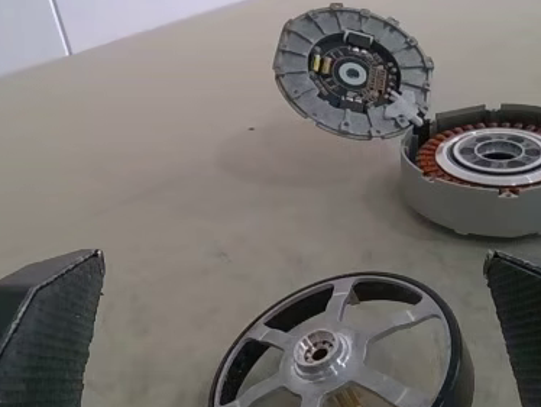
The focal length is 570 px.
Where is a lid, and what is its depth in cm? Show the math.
Pixel: (352, 71)
Endpoints: (277, 53), (428, 91)
Size in pixels = sqrt((428 - 277)^2 + (91 - 53)^2) = 156 px
Real size ≈ 8.4 cm
Distance from the camera = focal length * real size / size in pixels = 570 * 8.4 / 156 = 30.7 cm
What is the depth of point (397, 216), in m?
0.273
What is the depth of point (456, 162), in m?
0.270
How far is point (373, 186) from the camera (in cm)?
29.9
